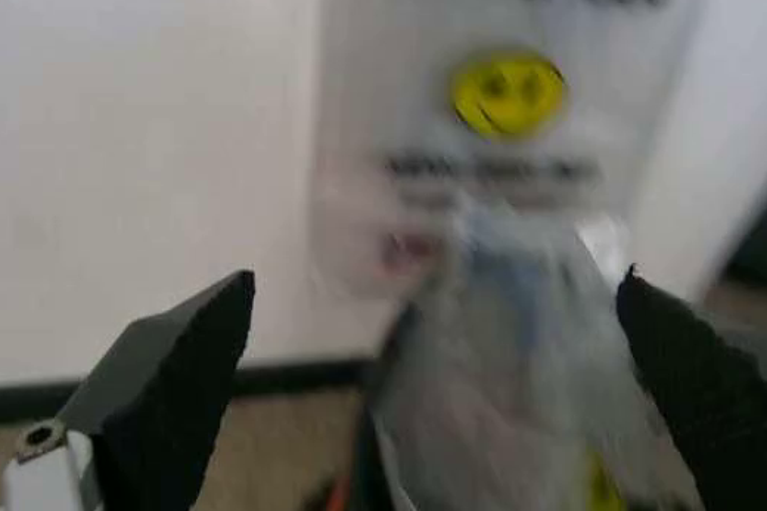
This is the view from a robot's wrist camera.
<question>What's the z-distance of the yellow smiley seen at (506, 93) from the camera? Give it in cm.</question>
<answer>42.9</answer>
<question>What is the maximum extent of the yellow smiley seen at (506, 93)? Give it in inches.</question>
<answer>3.9</answer>
